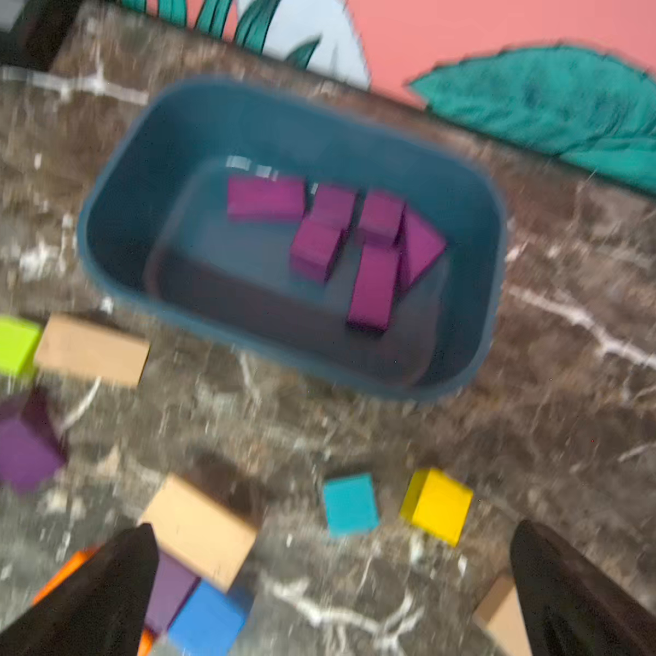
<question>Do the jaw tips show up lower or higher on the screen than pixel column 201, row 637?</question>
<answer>Higher.</answer>
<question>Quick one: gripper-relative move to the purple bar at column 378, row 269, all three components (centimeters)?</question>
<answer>Right: 3.5 cm, up: 0.9 cm and forward: 19.9 cm.</answer>
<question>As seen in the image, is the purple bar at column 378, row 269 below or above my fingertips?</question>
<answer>Above.</answer>
